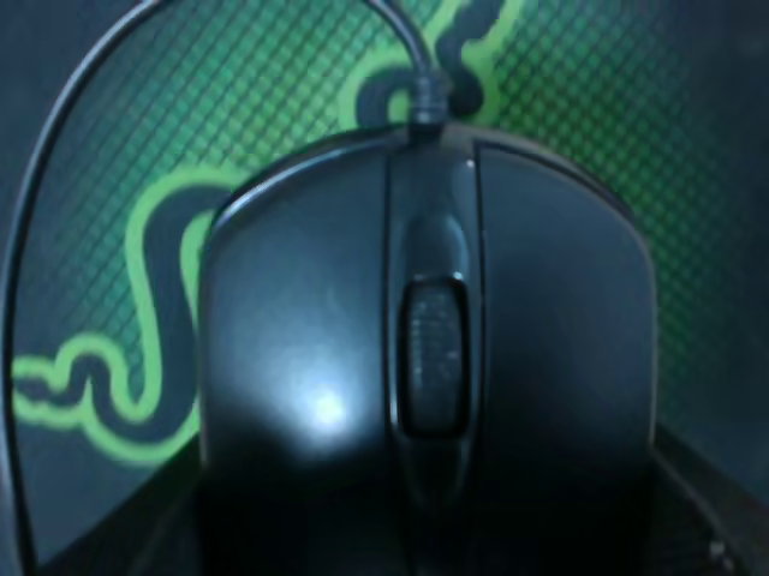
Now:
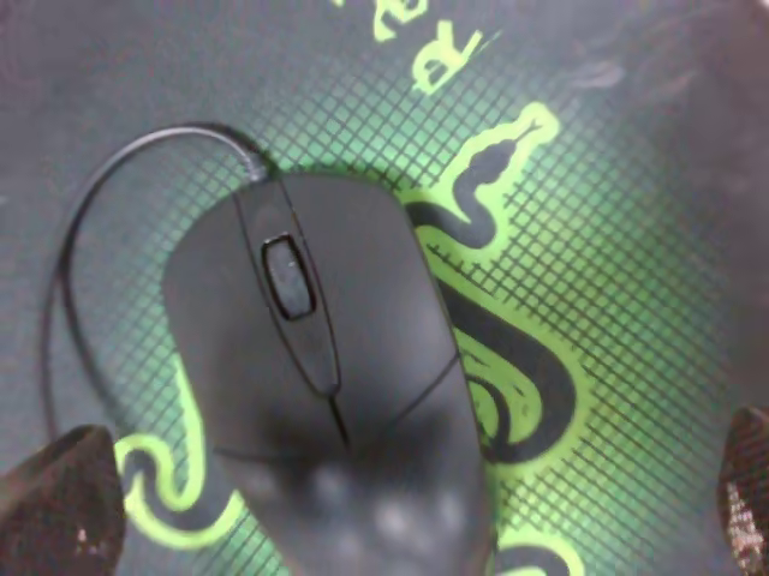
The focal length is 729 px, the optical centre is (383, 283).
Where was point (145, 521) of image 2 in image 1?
[97, 432]
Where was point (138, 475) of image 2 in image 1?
[89, 382]
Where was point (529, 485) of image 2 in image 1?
hidden
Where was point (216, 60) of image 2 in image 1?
out of view
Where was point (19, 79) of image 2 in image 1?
out of view
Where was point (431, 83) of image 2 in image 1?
out of view
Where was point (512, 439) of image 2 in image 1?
hidden
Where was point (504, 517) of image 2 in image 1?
hidden
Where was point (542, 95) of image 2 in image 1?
out of view
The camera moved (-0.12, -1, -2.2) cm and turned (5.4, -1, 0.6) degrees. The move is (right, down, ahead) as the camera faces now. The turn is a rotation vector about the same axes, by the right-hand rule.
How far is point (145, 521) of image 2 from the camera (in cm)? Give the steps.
Same point in image 1: (97, 432)
Lens distortion: small
Without the rotation = (97, 432) rotated by (-5.4, 1, -0.6) degrees = (107, 507)
Parallax in x = 107 - 145 = -38 px
Pixels from centre = 107 - 383 = -276 px
Depth = (focal length * move right - pixels from centre * move ahead) / parallax = (729 * (-0.12) - (-276) * (-2.2)) / (-38) = (-87.48 - 607.2) / (-38) = -694.68 / (-38) = 18.3 cm
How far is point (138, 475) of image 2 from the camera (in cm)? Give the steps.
Same point in image 1: (89, 382)
Lens distortion: small
Without the rotation = (89, 382) rotated by (-5.4, 1, -0.6) degrees = (100, 455)
Parallax in x = 100 - 138 = -38 px
Pixels from centre = 100 - 383 = -283 px
Depth = (focal length * move right - pixels from centre * move ahead) / parallax = (729 * (-0.12) - (-283) * (-2.2)) / (-38) = (-87.48 - 622.6) / (-38) = -710.08 / (-38) = 18.7 cm
